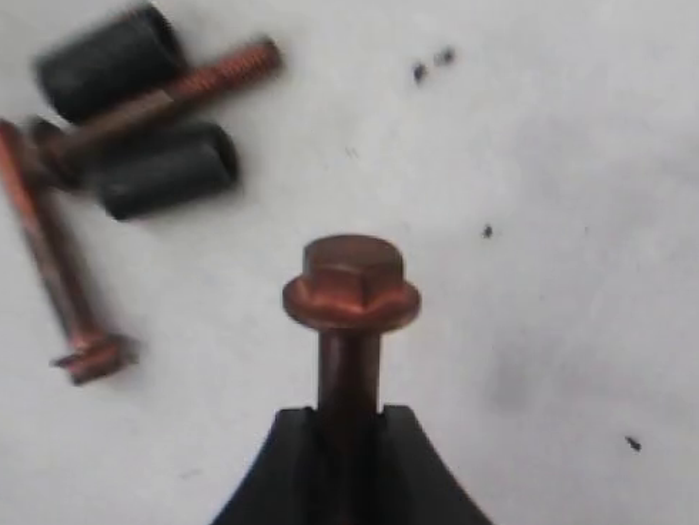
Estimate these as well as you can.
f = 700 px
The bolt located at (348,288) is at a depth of 3.9 in.
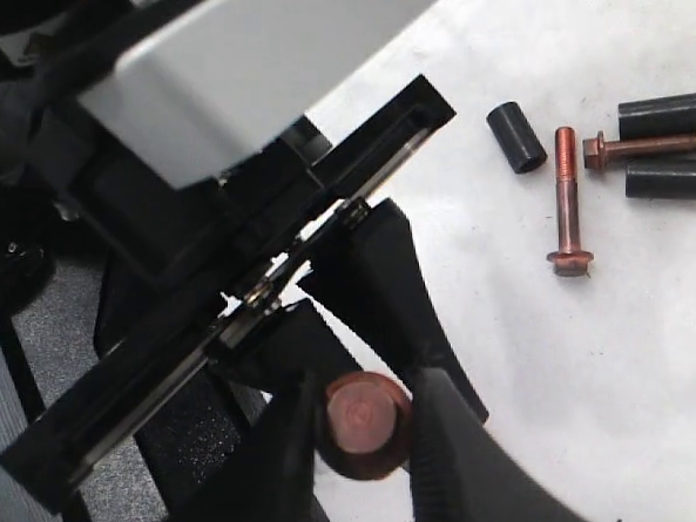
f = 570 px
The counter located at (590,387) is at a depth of 10.2 in.
